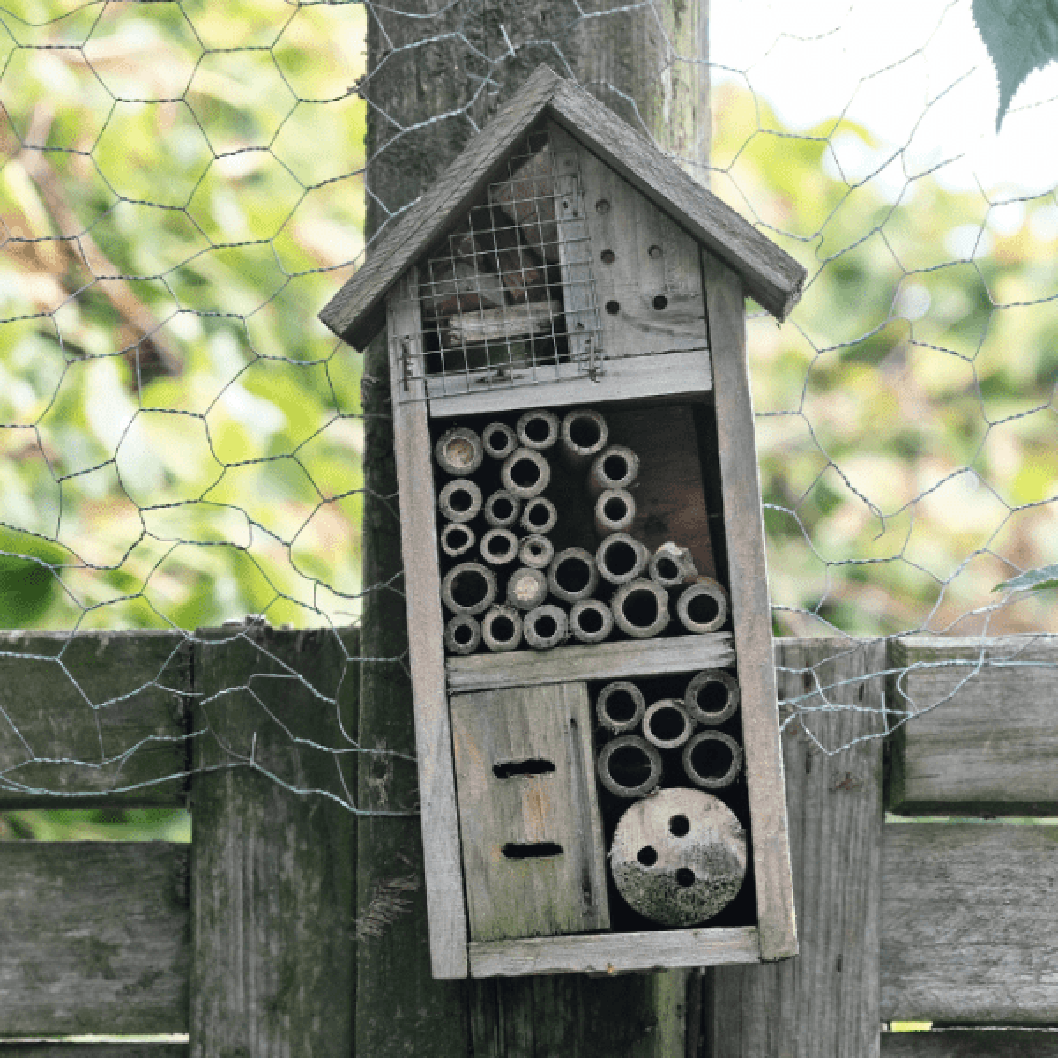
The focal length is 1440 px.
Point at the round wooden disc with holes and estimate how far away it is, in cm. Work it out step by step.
Location: (679, 857)
Opposite edges: (616, 887), (741, 824)
Size in the image = √((741 - 616)² + (887 - 824)²) = 140 px
Physical size ≈ 4.4 cm
Depth = focal length · physical size / size in the image = 1440 · 4.4 / 140 = 45.3 cm
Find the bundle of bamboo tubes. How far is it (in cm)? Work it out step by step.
Location: (529, 531)
Opposite edges: (434, 457), (716, 630)
Size in the image = √((716 - 434)² + (630 - 457)²) = 331 px
Physical size ≈ 10.7 cm
Depth = focal length · physical size / size in the image = 1440 · 10.7 / 331 = 46.5 cm
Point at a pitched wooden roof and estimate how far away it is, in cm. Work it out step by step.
Location: (614, 154)
Opposite edges: (367, 253), (801, 267)
Size in the image = √((801 - 367)² + (267 - 253)²) = 434 px
Physical size ≈ 13.7 cm
Depth = focal length · physical size / size in the image = 1440 · 13.7 / 434 = 45.5 cm
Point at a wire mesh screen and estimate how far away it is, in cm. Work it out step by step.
Location: (512, 284)
Opposite edges: (469, 392), (561, 150)
Size in the image = √((561 - 469)² + (392 - 150)²) = 259 px
Physical size ≈ 8.5 cm
Depth = focal length · physical size / size in the image = 1440 · 8.5 / 259 = 47.3 cm
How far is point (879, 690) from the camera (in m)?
0.545
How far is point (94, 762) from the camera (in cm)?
55.1
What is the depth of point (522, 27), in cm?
52.3
